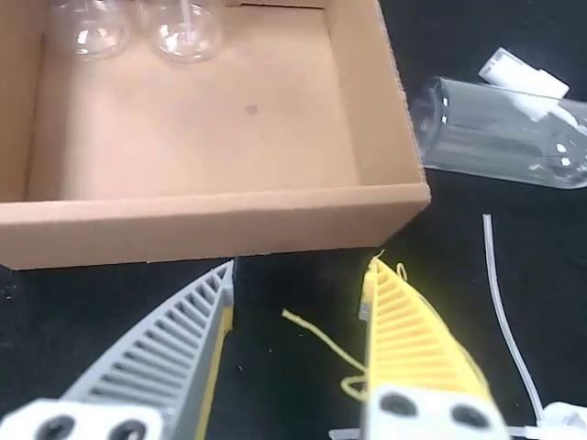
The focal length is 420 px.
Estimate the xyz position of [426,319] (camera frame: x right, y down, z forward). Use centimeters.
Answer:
(3.5, 2.6, 10.3)

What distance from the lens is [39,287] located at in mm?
174

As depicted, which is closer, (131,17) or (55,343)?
(55,343)

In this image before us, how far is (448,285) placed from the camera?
0.199 metres

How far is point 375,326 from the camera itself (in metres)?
0.105

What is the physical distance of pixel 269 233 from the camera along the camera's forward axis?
0.162 m

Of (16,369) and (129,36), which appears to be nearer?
(16,369)

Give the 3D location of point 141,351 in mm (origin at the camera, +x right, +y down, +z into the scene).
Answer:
(-31, 30, 92)

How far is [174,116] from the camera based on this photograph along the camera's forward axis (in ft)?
0.708

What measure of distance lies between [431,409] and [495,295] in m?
0.145

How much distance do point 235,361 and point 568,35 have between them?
0.311m

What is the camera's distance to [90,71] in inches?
8.59

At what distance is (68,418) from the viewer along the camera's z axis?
7.1cm

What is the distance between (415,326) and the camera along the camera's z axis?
10.1 centimetres

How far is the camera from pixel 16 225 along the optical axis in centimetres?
13.0

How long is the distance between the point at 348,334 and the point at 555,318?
10.3 cm

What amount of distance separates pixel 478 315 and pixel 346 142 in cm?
10.6

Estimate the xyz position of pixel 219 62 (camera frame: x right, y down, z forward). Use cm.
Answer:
(-3.6, -8.6, 23.6)

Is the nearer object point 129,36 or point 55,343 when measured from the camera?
point 55,343

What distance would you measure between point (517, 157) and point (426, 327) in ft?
0.431

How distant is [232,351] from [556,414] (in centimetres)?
14.0
